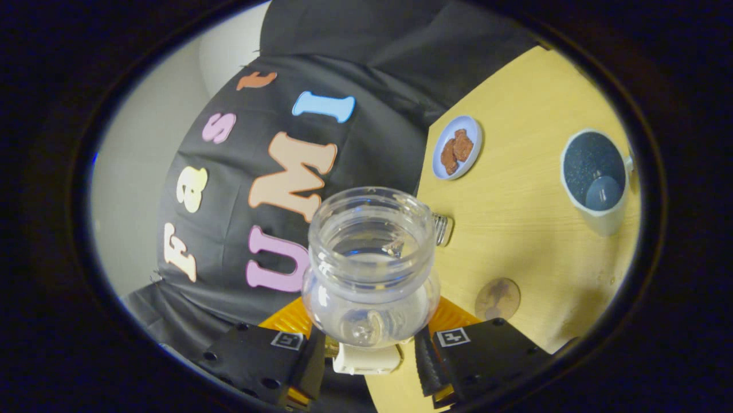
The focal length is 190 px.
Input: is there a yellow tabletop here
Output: Yep.
